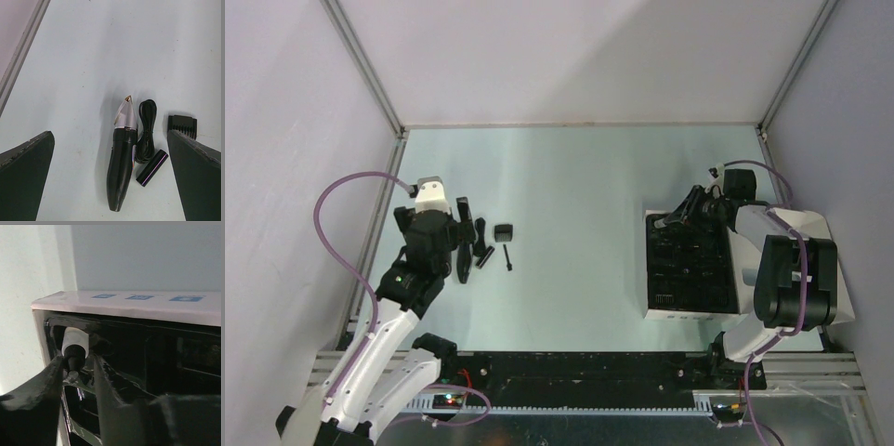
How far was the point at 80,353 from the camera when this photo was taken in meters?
0.14

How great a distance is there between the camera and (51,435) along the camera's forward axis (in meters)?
0.08

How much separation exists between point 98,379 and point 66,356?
3.1 cm

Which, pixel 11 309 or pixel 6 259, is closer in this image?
pixel 6 259

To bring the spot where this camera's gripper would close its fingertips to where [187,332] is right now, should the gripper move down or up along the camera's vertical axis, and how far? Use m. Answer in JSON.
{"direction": "up", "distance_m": 0.019}

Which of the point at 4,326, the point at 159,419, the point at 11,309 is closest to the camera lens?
the point at 159,419

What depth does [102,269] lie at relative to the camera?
187mm

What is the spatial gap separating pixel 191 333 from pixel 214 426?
2.96 inches

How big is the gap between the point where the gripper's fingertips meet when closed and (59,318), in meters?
0.04

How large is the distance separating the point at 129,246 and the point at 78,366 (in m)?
0.10

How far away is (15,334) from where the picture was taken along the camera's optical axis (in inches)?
12.80

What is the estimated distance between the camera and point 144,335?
4.81 inches

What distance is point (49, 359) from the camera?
187 mm

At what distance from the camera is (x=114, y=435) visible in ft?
0.23

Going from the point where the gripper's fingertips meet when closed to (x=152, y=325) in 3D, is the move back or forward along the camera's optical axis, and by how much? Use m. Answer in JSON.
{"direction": "back", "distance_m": 0.032}

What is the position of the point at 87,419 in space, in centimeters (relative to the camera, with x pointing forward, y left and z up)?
(20.1, 2.4, -8.7)

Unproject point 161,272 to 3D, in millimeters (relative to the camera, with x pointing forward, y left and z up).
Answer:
(159, -38, 48)

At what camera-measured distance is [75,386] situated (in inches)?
7.47

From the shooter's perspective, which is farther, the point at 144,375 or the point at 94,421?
the point at 94,421

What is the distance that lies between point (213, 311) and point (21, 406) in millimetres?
88

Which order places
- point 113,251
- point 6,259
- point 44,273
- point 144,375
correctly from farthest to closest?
point 6,259
point 44,273
point 113,251
point 144,375

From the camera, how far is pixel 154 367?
135 millimetres

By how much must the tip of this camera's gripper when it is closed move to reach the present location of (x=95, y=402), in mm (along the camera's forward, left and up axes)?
(42, -10, -46)

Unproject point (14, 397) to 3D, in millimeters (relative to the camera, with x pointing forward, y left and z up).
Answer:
(65, 33, -22)

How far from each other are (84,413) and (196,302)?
15.0 cm

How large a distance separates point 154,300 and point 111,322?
29 millimetres

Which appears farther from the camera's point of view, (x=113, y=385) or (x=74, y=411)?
(x=74, y=411)
